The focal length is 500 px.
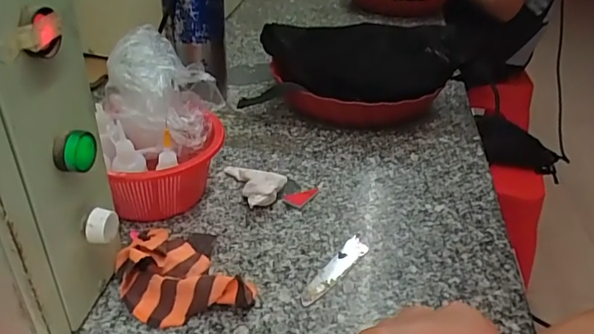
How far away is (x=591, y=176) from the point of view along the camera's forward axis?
1.428 metres

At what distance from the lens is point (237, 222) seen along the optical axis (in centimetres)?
49.7

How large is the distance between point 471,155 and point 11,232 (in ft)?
1.692

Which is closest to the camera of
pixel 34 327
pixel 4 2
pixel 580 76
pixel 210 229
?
pixel 4 2

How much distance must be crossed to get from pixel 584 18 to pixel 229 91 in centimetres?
110.4

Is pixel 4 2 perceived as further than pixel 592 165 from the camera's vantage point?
No

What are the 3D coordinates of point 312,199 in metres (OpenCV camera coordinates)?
(0.017, 0.035, 0.531)

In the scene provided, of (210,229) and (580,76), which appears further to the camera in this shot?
(580,76)

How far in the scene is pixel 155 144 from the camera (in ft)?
1.651

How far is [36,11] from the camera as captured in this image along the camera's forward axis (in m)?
0.278

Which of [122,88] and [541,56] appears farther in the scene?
[541,56]

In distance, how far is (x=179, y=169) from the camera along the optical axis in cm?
44.5

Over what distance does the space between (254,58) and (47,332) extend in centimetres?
62.8

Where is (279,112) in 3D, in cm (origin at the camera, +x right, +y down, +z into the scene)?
(-2.4, -7.7, 70.1)

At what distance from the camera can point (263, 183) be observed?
526mm

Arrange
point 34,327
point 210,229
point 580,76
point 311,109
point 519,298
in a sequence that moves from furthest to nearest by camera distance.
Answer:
point 580,76 → point 311,109 → point 210,229 → point 519,298 → point 34,327

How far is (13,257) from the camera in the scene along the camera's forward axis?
11.71 inches

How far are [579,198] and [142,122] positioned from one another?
1.366 meters

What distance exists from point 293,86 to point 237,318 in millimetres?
339

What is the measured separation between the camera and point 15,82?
27.4 centimetres

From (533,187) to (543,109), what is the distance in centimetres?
52.2

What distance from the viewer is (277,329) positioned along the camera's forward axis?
0.390 meters

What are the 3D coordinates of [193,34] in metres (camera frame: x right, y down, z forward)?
(-0.133, -0.171, 0.644)
